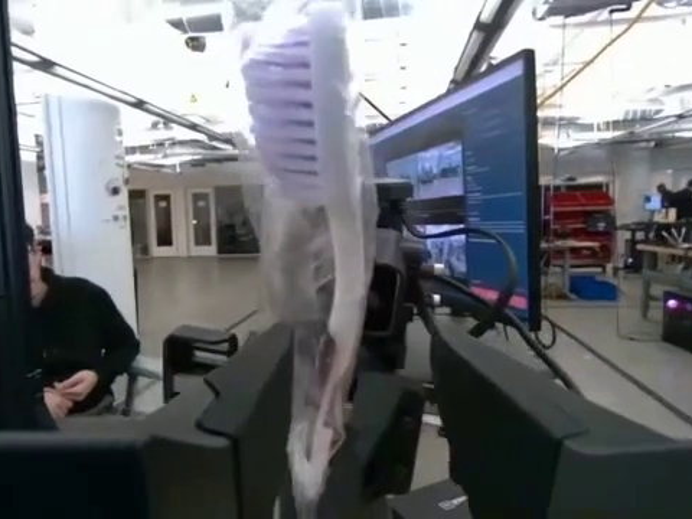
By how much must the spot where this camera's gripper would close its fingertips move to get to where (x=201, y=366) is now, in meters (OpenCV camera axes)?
(-0.079, 0.037, 0.128)

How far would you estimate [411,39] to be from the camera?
346.3 cm

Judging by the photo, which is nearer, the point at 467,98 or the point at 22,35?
the point at 467,98

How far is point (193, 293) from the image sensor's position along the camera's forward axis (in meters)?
4.479

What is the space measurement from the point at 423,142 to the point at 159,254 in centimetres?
428.0

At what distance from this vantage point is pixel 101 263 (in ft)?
11.327

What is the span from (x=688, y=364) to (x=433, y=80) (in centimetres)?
305.8

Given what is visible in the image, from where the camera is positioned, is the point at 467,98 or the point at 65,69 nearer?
the point at 467,98

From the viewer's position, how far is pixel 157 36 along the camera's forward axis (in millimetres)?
3338

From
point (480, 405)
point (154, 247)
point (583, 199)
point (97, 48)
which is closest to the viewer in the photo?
point (480, 405)

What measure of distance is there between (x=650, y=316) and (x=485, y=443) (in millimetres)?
5977

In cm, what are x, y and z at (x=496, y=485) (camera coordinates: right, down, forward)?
(2.4, 3.6, 7.6)

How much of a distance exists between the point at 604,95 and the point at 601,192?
105.3 centimetres

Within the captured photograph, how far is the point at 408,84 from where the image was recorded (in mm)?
3790

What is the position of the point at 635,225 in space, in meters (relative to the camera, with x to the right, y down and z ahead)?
(3.163, -0.371, 5.296)

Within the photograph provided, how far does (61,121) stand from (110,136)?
1.118 ft

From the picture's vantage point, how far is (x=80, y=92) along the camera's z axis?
11.912ft

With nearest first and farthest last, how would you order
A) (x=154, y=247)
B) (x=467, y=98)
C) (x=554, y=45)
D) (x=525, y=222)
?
(x=525, y=222) → (x=467, y=98) → (x=554, y=45) → (x=154, y=247)

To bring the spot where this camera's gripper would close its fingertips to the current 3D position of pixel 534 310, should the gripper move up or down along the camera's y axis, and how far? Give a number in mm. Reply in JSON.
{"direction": "down", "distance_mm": 61}

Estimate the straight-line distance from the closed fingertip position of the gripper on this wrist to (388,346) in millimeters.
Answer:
130

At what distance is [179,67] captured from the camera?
3794 mm

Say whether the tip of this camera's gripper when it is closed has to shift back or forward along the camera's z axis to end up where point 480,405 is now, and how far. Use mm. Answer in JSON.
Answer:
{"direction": "back", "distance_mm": 29}

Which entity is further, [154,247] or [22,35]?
[154,247]

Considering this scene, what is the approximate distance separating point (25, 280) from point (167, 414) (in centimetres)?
51.1

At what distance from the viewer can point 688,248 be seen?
180.89 inches

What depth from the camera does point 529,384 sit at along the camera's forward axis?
0.076 m

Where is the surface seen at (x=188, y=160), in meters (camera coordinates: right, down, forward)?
(-1.626, -1.014, 4.719)
